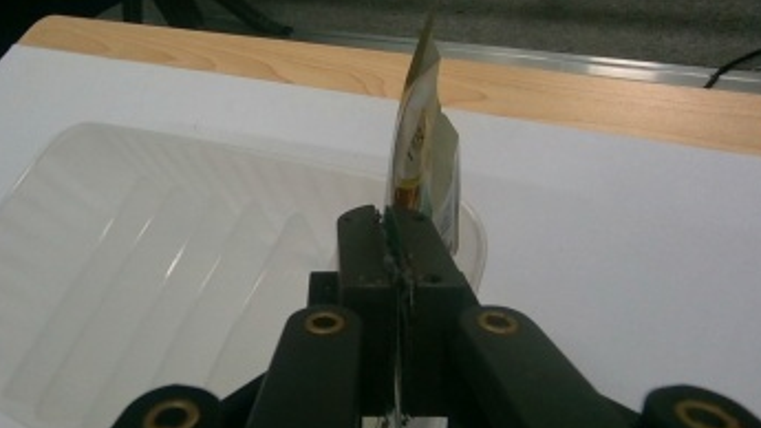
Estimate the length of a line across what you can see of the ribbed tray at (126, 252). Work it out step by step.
True span ≈ 16.5 cm
Opposite edges: (24, 427), (238, 148)
Span in pixels = sqrt((238 - 24)^2 + (427 - 148)^2) = 352 px
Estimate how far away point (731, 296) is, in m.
0.220
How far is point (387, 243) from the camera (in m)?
0.102
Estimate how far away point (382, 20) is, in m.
1.359
